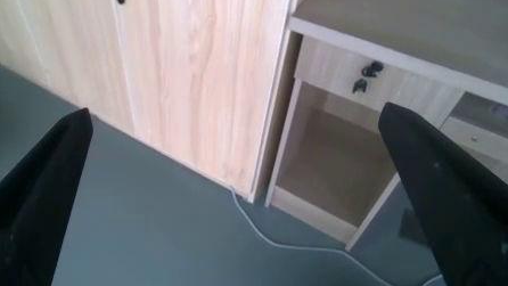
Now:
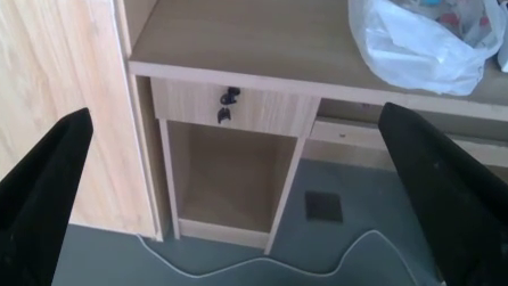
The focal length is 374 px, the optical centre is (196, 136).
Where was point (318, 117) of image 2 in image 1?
[454, 114]
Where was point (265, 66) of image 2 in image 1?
[417, 50]
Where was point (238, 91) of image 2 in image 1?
[381, 67]
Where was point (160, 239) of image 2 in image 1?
[250, 201]
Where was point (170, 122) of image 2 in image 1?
[304, 84]
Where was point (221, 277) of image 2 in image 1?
[297, 253]
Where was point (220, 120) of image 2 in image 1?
[354, 91]
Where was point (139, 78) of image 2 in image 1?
[293, 34]
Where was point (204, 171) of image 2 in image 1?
[310, 153]
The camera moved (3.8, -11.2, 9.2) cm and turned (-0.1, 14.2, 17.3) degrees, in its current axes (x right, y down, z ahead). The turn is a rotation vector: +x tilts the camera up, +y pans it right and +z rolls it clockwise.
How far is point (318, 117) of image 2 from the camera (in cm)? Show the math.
In image 1: (454, 114)
Lens distortion: small
With the camera's turn undone = (454, 114) rotated by (0.1, -14.2, -17.3) degrees = (321, 62)
Shift in y = 62 − 117 = -55 px
Pixels from centre = 62 − 136 = -74 px
Depth = (focal length × move down − pixels from centre × move ahead) ÷ shift = (374 × (-11.2) − (-74) × 9.2) ÷ (-55) = (-4188.8 − (-680.8)) ÷ (-55) = -3508 ÷ (-55) = 63.8 cm
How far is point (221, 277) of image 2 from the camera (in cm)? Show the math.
In image 1: (297, 253)
Lens distortion: small
With the camera's turn undone = (297, 253) rotated by (0.1, -14.2, -17.3) degrees = (232, 227)
Shift in y = 227 − 277 = -50 px
Pixels from centre = 227 − 136 = 91 px
Depth = (focal length × move down − pixels from centre × move ahead) ÷ shift = (374 × (-11.2) − 91 × 9.2) ÷ (-50) = (-4188.8 − 837.2) ÷ (-50) = -5026 ÷ (-50) = 100.5 cm
